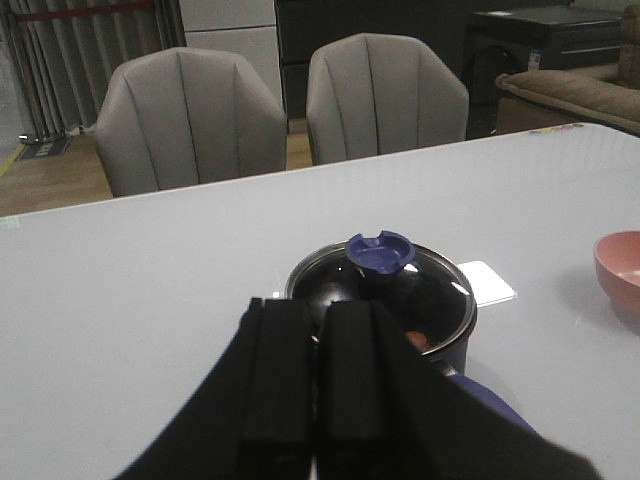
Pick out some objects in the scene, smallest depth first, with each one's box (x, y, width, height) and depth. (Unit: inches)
- black pot: [286, 242, 191, 131]; 17.0 in
- pink bowl: [594, 231, 46, 83]; 22.6 in
- white card: [457, 261, 59, 46]; 23.4 in
- beige chair: [95, 48, 191, 148]; 52.9 in
- beige chair: [307, 34, 162, 130]; 57.0 in
- beige chair: [496, 5, 144, 131]; 61.5 in
- brown cushion: [496, 70, 144, 62]; 63.5 in

